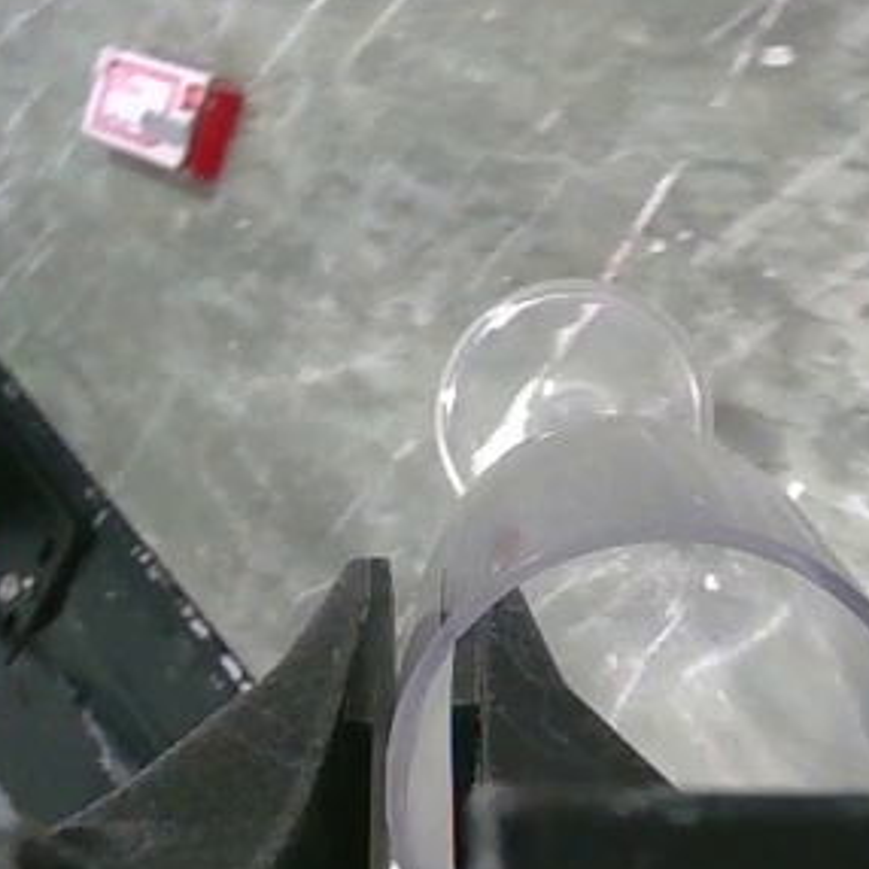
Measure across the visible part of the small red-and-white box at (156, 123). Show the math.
True span ≈ 3.8 cm
Edge pixels: (143, 163), (176, 65)
Span in the image = √((176 − 143)² + (163 − 65)²) = 103 px
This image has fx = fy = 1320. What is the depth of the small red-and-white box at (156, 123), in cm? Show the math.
Distance from the camera = focal length × true span / span in the image = 1320 × 3.8 / 103 = 48.7 cm
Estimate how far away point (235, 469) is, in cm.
46.1
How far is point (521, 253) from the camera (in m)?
0.399
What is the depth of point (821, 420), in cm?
33.4
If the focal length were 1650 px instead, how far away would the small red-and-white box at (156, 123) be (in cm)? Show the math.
Distance from the camera = focal length × true span / span in the image = 1650 × 3.8 / 103 = 60.9 cm
